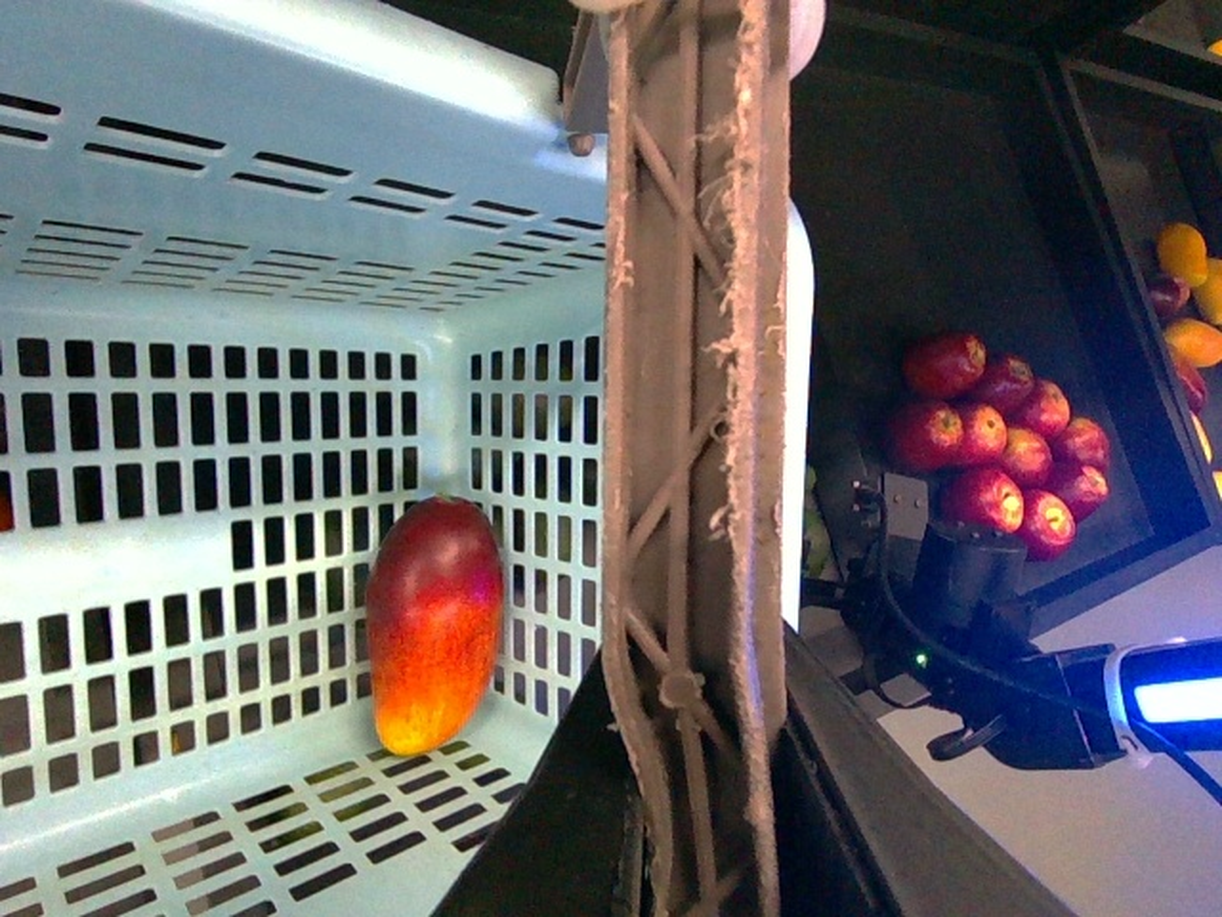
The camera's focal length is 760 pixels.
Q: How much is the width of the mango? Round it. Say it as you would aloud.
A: two inches
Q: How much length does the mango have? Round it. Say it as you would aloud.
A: four inches
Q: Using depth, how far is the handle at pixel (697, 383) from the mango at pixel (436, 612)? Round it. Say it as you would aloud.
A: eleven inches
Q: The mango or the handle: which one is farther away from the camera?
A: the mango
